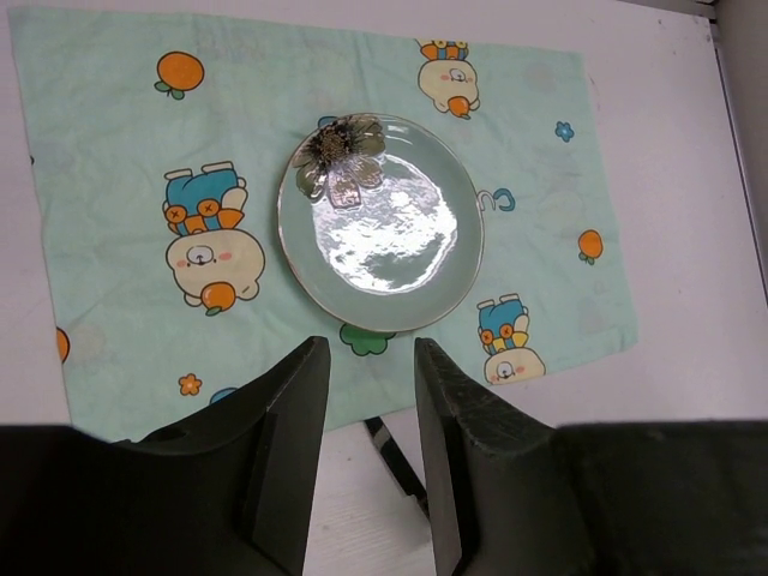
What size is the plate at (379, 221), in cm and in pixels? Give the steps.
Physical span ~ 19.9 cm
Edges: (381, 115), (381, 331)
Span in the image = 331 - 115 = 216 px
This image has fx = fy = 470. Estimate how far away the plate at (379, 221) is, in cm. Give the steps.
Distance = focal length * physical span / span in the image = 470 * 19.9 / 216 = 43.3 cm
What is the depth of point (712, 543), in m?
0.029
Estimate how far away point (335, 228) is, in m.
0.410
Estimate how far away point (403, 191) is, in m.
0.441
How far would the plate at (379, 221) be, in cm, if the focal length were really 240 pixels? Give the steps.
Distance = focal length * physical span / span in the image = 240 * 19.9 / 216 = 22.1 cm
